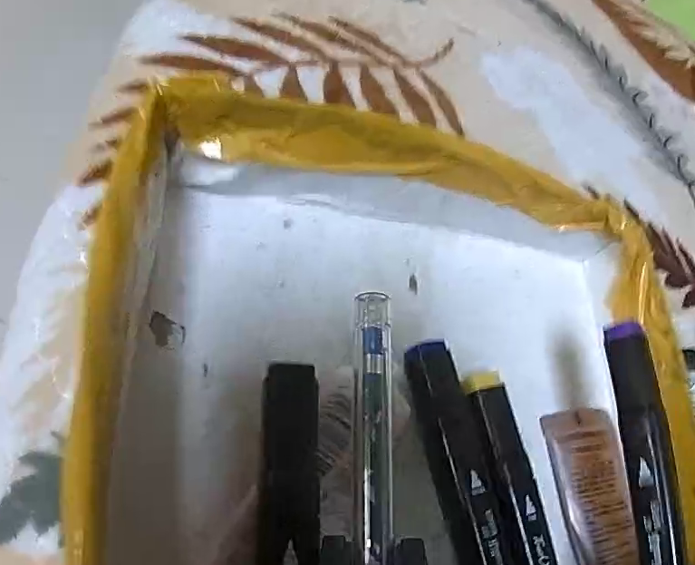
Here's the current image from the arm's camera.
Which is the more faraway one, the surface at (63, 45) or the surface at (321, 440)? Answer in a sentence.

Of the surface at (63, 45) and the surface at (321, 440), the one with the larger depth is the surface at (63, 45).

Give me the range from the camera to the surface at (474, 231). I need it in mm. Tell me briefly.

The depth of the surface at (474, 231) is 210 mm.

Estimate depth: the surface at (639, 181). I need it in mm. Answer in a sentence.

From the lens, the surface at (639, 181) is about 285 mm away.

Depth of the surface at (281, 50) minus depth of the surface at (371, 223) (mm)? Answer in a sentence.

How much farther the surface at (281, 50) is than the surface at (371, 223) from the camera: 40 mm.

